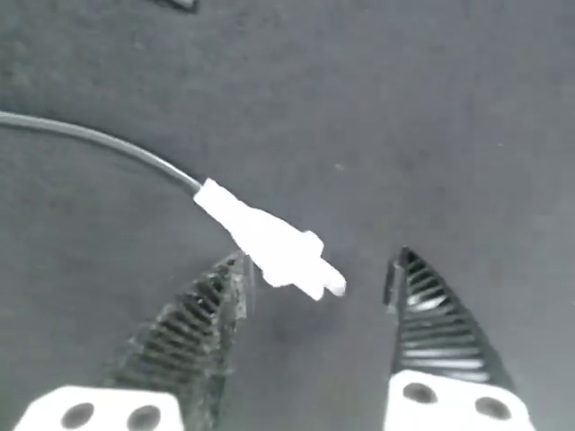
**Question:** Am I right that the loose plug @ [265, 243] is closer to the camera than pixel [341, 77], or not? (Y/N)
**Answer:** N.

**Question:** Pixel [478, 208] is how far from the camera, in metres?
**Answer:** Approximately 0.165 m.

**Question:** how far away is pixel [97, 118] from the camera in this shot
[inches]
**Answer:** About 4.8 in from the camera.

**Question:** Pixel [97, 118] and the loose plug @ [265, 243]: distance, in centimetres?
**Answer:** My estimate is 7.0 cm.

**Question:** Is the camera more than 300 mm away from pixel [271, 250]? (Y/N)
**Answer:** N.

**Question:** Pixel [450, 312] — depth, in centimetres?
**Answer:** It's about 9.5 cm away.

